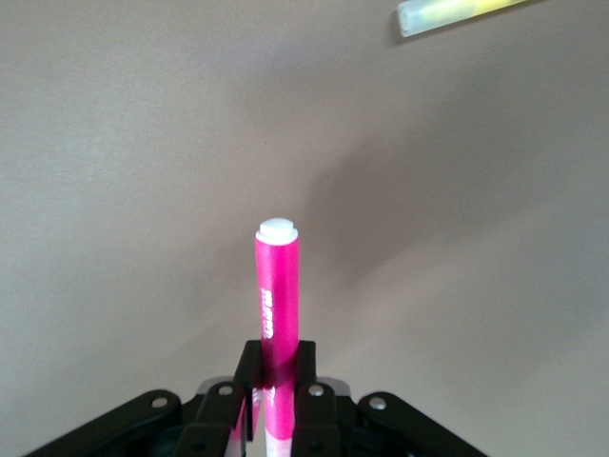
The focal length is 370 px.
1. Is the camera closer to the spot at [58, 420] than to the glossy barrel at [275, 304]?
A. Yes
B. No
B. No
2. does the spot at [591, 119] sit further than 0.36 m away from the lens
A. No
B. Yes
A. No
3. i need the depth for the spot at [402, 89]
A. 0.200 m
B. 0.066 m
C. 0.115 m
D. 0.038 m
A. 0.200 m
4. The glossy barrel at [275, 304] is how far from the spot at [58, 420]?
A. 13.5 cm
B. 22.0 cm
B. 22.0 cm
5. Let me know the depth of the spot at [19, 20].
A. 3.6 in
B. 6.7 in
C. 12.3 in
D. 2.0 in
B. 6.7 in
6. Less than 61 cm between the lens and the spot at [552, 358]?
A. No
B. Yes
B. Yes
